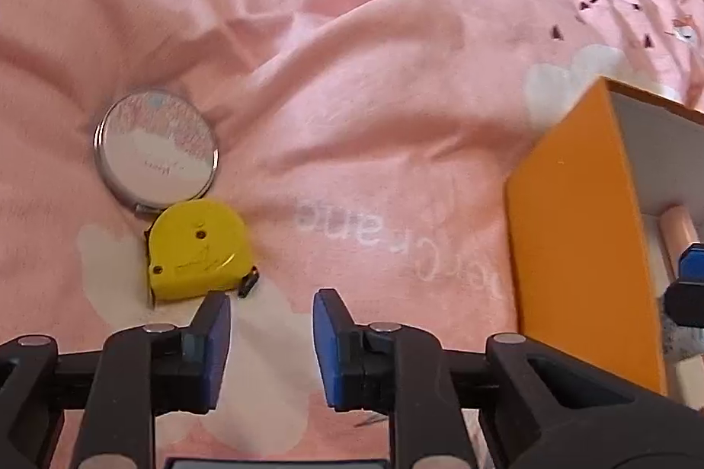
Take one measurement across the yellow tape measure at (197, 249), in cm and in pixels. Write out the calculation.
Real size: about 5.5 cm
Edge pixels: (146, 255), (251, 244)
Size in the image = sqrt((251 - 146)^2 + (255 - 244)^2) = 106 px
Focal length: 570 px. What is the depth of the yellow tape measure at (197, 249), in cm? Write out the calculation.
Distance from the camera = focal length * real size / size in the image = 570 * 5.5 / 106 = 29.6 cm
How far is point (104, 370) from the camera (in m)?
0.085
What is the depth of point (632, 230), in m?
0.228
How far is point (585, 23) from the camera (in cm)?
42.0
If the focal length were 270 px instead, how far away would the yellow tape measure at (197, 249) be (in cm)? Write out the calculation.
Distance from the camera = focal length * real size / size in the image = 270 * 5.5 / 106 = 14.0 cm
